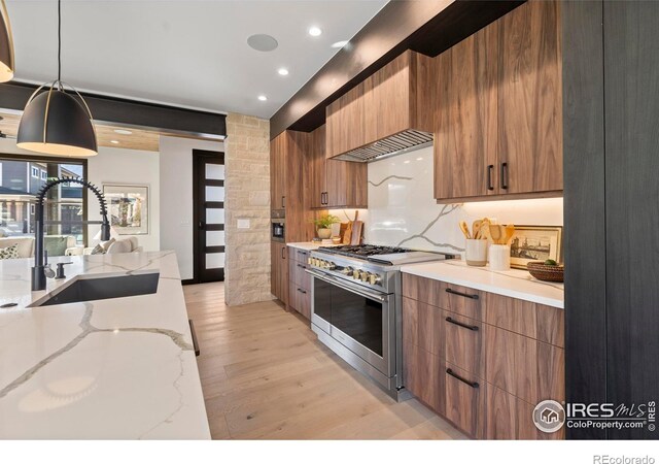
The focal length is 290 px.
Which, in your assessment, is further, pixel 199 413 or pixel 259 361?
pixel 259 361

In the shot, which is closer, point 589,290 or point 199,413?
point 199,413

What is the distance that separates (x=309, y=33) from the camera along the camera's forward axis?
2352 mm

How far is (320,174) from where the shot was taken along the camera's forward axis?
3.71 metres

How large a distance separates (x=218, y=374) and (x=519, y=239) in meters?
2.36

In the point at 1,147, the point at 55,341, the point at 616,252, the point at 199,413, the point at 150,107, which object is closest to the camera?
the point at 199,413

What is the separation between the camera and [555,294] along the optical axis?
1.22 m

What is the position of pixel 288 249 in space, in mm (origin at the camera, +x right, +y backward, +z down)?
(-518, -3701, 216)

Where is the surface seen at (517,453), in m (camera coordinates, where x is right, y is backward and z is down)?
(0.46, -0.71, 0.54)

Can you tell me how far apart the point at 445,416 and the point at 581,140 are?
152 centimetres

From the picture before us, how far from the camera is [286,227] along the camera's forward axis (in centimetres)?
373

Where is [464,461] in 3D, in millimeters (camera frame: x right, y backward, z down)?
(274, -587, 463)

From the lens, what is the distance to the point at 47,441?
409mm

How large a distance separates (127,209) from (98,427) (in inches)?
260

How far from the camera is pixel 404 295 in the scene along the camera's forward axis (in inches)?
75.5

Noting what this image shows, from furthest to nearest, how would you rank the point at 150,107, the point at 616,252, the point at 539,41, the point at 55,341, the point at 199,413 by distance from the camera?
the point at 150,107, the point at 539,41, the point at 616,252, the point at 55,341, the point at 199,413

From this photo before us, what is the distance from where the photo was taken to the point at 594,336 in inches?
39.1

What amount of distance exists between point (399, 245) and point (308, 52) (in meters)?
1.95

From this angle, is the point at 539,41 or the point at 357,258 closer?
the point at 539,41

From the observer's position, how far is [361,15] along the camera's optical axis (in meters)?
2.14

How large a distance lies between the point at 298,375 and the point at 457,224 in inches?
66.3

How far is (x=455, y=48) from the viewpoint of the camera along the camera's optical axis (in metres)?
1.92

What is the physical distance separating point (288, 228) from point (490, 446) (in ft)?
10.8
